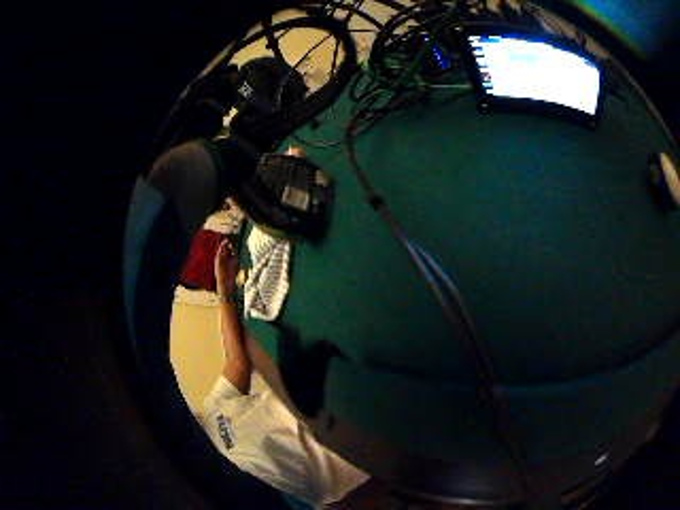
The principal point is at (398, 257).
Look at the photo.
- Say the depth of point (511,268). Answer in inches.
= 3.9
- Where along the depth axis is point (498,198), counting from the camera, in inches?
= 4.3
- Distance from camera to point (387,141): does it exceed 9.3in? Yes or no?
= No.
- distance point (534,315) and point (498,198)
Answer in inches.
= 3.3
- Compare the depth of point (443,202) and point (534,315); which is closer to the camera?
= point (534,315)
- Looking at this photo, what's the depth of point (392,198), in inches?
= 6.3
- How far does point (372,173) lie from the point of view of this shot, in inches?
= 7.2
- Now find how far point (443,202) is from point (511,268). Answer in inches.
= 2.8
